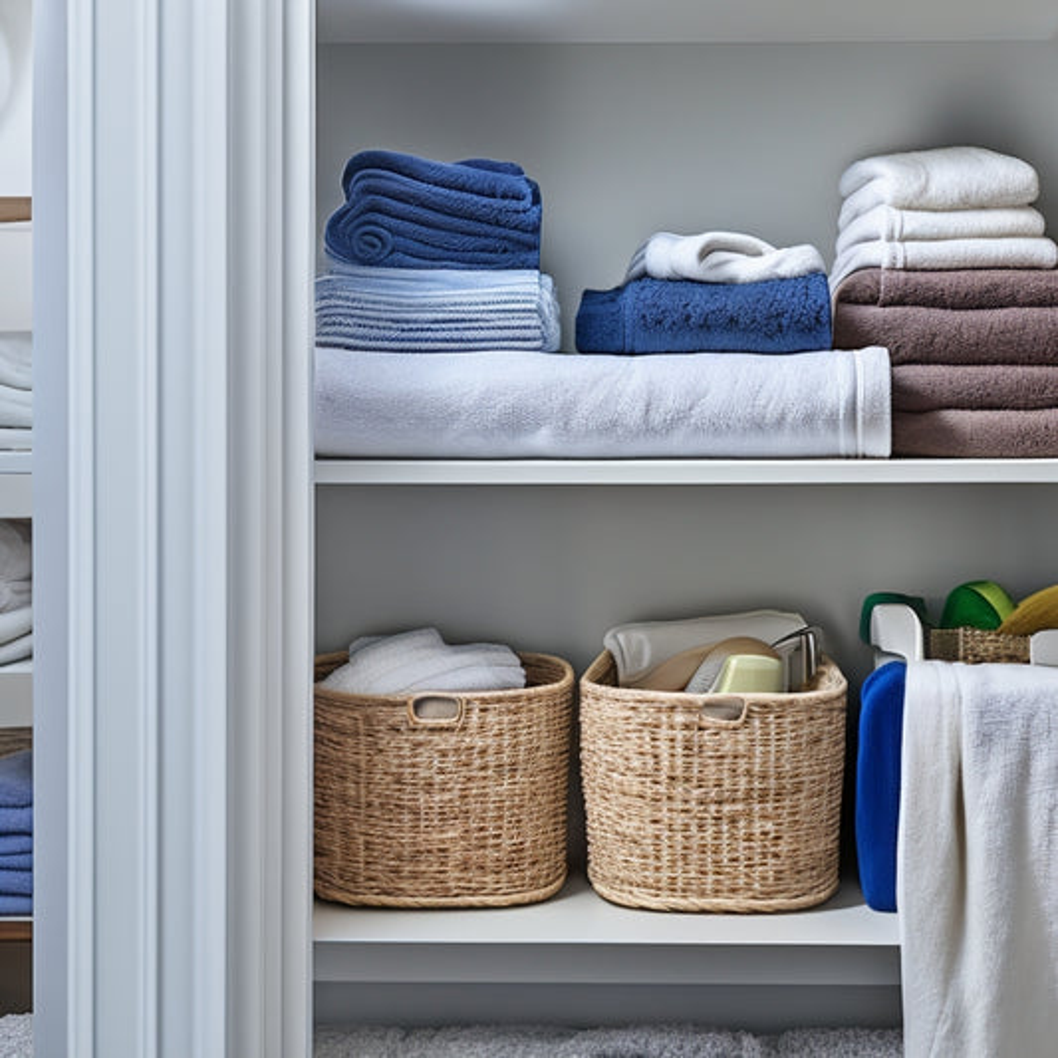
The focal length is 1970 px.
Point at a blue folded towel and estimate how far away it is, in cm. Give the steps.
Location: (707, 316)
Edge pixels: (578, 320), (828, 314)
Size in pixels = sqrt((828 - 578)**2 + (320 - 314)**2) = 250 px
Actual size ~ 29.4 cm
Distance = focal length * actual size / size in pixels = 1970 * 29.4 / 250 = 231.7 cm
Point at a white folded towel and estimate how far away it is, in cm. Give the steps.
Location: (602, 403)
Edge pixels: (316, 407), (888, 403)
Size in pixels = sqrt((888 - 316)**2 + (407 - 403)**2) = 572 px
Actual size ~ 65.7 cm
Distance = focal length * actual size / size in pixels = 1970 * 65.7 / 572 = 226.3 cm
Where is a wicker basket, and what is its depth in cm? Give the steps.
Location: (713, 794)
Edge pixels: (584, 783), (840, 806)
Size in pixels = sqrt((840 - 584)**2 + (806 - 783)**2) = 257 px
Actual size ~ 29.9 cm
Distance = focal length * actual size / size in pixels = 1970 * 29.9 / 257 = 229.2 cm
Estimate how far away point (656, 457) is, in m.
2.30
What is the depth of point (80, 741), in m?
1.83
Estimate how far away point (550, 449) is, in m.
2.28
